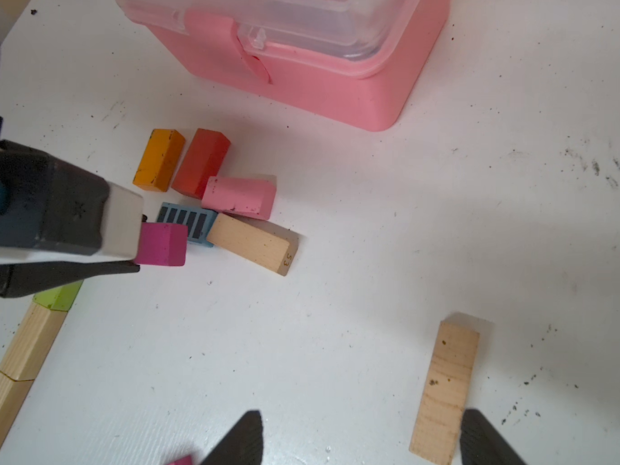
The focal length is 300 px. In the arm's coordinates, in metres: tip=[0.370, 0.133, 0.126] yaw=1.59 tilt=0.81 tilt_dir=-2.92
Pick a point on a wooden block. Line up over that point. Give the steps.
Wooden block: pixel (447, 391)
Going straight down, the gripper lands at: (394, 397)
Gap right in the image ≈ 0.034 m
Gap up in the image ≈ 0.005 m
Image right, in the arm's axes = (cos(yaw), sin(yaw)) = (cos(1.59), sin(1.59)) = (-0.019, 1.000)
Image up, in the arm's axes = (-sin(yaw), cos(yaw)) = (-1.000, -0.019)
Move = gap right × image right + gap up × image up = 0.034 × (-0.019, 1.000) + 0.005 × (-1.000, -0.019) = (-0.006, 0.034) m
Target = tip + move = (0.370, 0.133) + (-0.006, 0.034) = (0.364, 0.167) m
Length of the move = √((-0.006)² + 0.034²) = 0.035 m
Lined up to begin with (within 0.02 m)? 0.035 ≥ 0.02, so no
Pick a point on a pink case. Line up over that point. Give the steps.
Pink case: pixel (316, 84)
Going straight down, the gripper lands at: (394, 397)
Gap right in the image ≈ -0.048 m
Gap up in the image ≈ 0.211 m
Image right, in the arm's axes = (cos(yaw), sin(yaw)) = (cos(1.59), sin(1.59)) = (-0.019, 1.000)
Image up, in the arm's axes = (-sin(yaw), cos(yaw)) = (-1.000, -0.019)
Move = gap right × image right + gap up × image up = -0.048 × (-0.019, 1.000) + 0.211 × (-1.000, -0.019) = (-0.210, -0.052) m
Target = tip + move = (0.370, 0.133) + (-0.210, -0.052) = (0.160, 0.081) m
Length of the move = √((-0.210)² + (-0.052)²) = 0.216 m
Lined up to begin with (within 0.02 m)? 0.216 ≥ 0.02, so no
